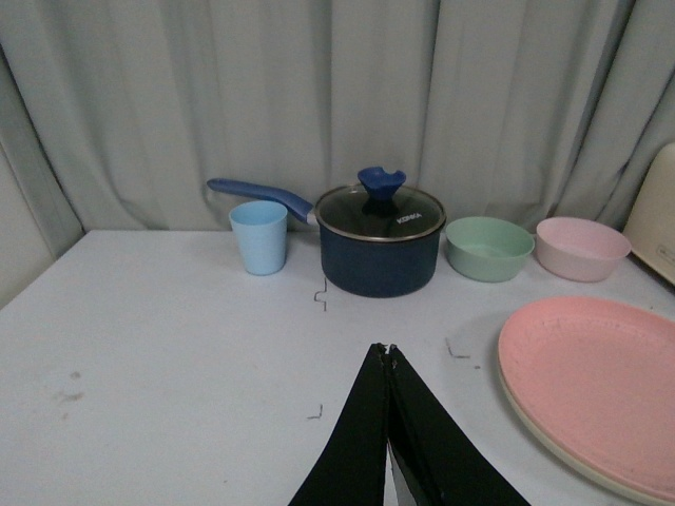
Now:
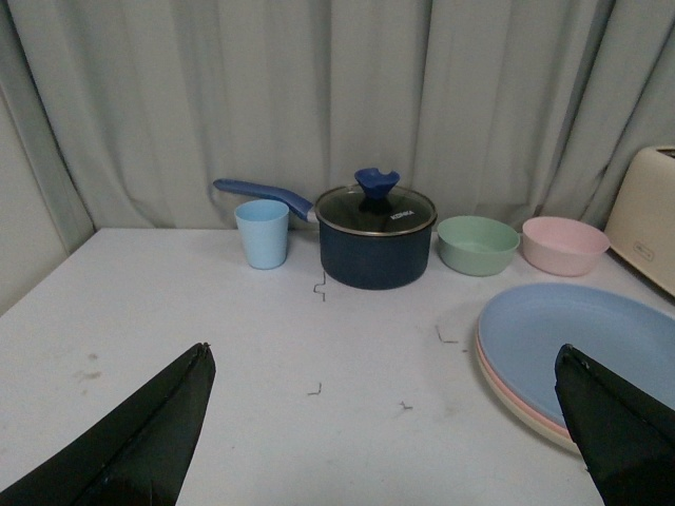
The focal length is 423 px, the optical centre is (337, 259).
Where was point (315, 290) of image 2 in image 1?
[316, 298]
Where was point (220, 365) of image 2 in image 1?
[213, 383]
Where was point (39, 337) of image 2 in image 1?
[18, 352]
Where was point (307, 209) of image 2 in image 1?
[307, 211]
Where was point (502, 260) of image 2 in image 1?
[515, 265]
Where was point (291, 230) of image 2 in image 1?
[290, 232]
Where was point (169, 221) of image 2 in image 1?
[161, 223]
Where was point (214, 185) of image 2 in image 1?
[208, 184]
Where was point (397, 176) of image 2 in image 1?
[403, 176]
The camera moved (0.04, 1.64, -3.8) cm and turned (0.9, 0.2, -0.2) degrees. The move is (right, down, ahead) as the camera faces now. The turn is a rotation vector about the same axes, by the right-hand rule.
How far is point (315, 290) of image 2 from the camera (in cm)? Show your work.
Match in image 1: (316, 298)
Lens distortion: small
Without the rotation = (316, 298) rotated by (-0.9, -0.2, 0.2) degrees = (314, 305)
Shift in y = 305 − 290 = 15 px
Pixels from centre = 305 − 259 = 46 px
Depth = (focal length × move down − pixels from centre × move ahead) / shift = (423 × 1.64 − 46 × (-3.8)) / 15 = (693.72 − (-174.8)) / 15 = 868.52 / 15 = 57.9 cm
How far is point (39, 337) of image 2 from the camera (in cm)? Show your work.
Match in image 1: (18, 352)
Lens distortion: small
Without the rotation = (18, 352) rotated by (-0.9, -0.2, 0.2) degrees = (14, 358)
Shift in x = 14 − 39 = -25 px
Pixels from centre = 14 − 337 = -323 px
Depth = (focal length × move right − pixels from centre × move ahead) / shift = (423 × 0.04 − (-323) × (-3.8)) / (-25) = (16.92 − 1227.4) / (-25) = -1210.48 / (-25) = 48.4 cm
